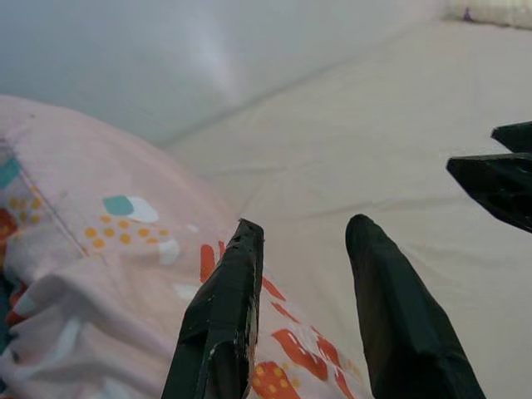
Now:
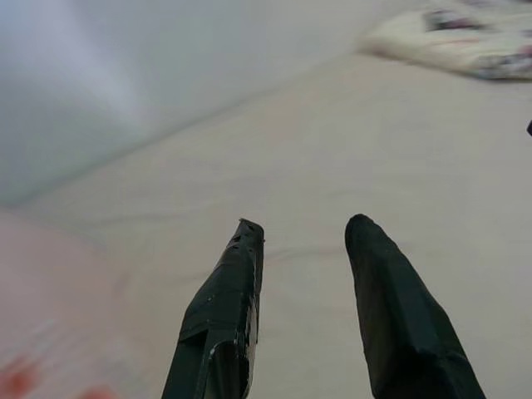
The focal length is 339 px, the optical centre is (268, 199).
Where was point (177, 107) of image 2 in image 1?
[266, 75]
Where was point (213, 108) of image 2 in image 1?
[298, 76]
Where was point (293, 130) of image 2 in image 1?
[381, 96]
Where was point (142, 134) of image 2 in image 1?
[234, 101]
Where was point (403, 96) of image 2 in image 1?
[497, 59]
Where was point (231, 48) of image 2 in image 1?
[319, 16]
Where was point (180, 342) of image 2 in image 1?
on the gripper
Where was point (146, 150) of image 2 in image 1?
[238, 116]
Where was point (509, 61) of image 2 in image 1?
out of view
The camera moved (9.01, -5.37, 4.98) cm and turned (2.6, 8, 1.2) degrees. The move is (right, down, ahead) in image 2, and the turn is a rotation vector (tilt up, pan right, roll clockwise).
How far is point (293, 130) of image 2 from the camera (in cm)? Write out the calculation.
In image 1: (381, 96)
Lens distortion: small
Without the rotation = (381, 96) rotated by (-2.6, -8, -1.2) degrees = (327, 114)
Shift in x = 327 − 293 = 34 px
Pixels from centre = 327 − 268 = 59 px
Depth = (focal length × move right − pixels from centre × move ahead) ÷ shift = (339 × 9.01 − 59 × 4.98) ÷ 34 = (3054.39 − 293.82) ÷ 34 = 2760.57 ÷ 34 = 81.2 cm
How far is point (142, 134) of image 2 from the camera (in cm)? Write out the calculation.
In image 1: (234, 101)
Lens distortion: small
Without the rotation = (234, 101) rotated by (-2.6, -8, -1.2) degrees = (184, 117)
Shift in x = 184 − 142 = 42 px
Pixels from centre = 184 − 268 = -84 px
Depth = (focal length × move right − pixels from centre × move ahead) ÷ shift = (339 × 9.01 − (-84) × 4.98) ÷ 42 = (3054.39 − (-418.32)) ÷ 42 = 3472.71 ÷ 42 = 82.7 cm
